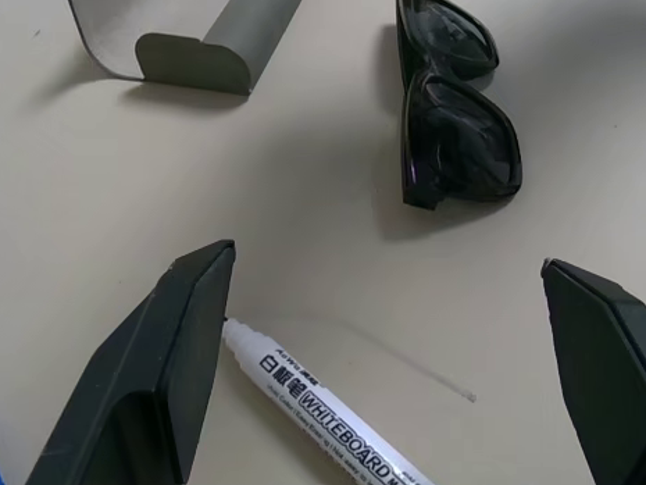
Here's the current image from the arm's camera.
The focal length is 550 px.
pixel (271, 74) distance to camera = 27 cm
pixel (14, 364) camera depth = 18 cm
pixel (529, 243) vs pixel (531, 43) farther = Pixel (531, 43)
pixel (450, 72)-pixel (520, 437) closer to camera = Pixel (520, 437)
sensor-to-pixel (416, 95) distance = 22 cm
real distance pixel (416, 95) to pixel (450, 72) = 3 cm
